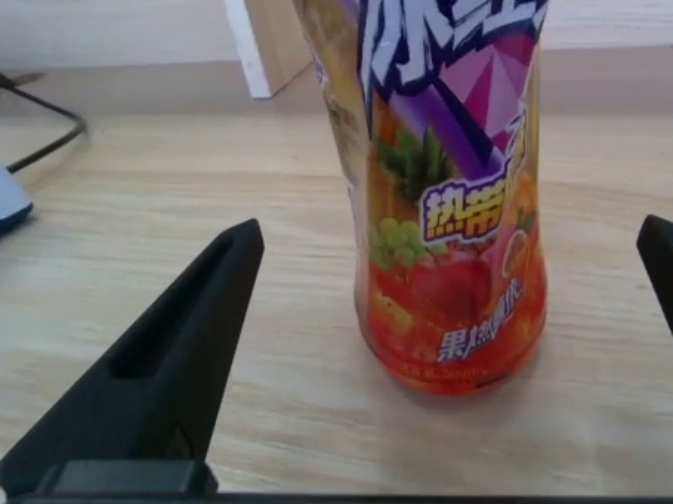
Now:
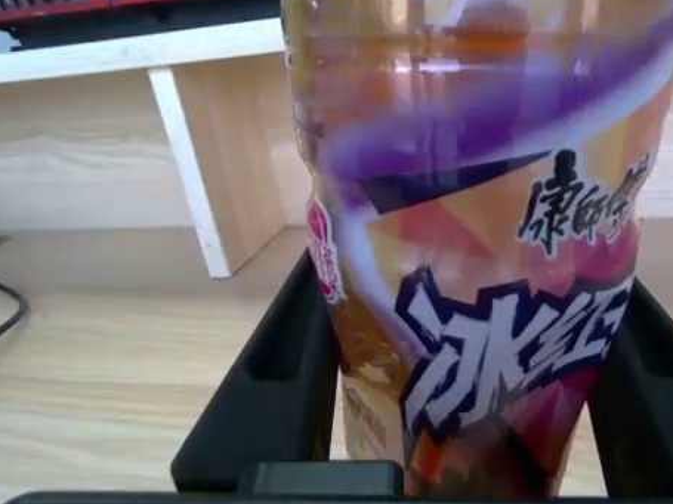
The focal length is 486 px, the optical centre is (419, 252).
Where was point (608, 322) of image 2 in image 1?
on the gripper
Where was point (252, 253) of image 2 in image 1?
[287, 79]
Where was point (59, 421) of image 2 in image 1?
[144, 198]
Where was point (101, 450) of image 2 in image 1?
[186, 214]
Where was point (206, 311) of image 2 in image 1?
[254, 122]
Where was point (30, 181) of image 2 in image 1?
[59, 13]
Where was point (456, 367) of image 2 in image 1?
moved
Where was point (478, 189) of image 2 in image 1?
out of view
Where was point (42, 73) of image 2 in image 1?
out of view
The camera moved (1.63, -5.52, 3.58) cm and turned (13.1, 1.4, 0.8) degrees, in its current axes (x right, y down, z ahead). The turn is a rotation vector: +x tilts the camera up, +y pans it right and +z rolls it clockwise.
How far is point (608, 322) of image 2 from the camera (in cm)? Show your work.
Same point in image 1: it moves with the camera, so can't triangulate
Estimated depth ≈ 8.2 cm
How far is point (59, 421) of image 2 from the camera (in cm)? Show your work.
Same point in image 1: (144, 198)
Lens distortion: small
Without the rotation = (144, 198) rotated by (-13.1, -1.4, -0.8) degrees = (128, 314)
Disparity in y = 314 - 421 = -107 px
Pixels from centre = 314 - 252 = 62 px
Depth = (focal length * move down - pixels from centre * move ahead) / disparity = (486 * (-5.52) - 62 * 3.58) / (-107) = (-2682.72 - 221.96) / (-107) = -2904.68 / (-107) = 27.1 cm
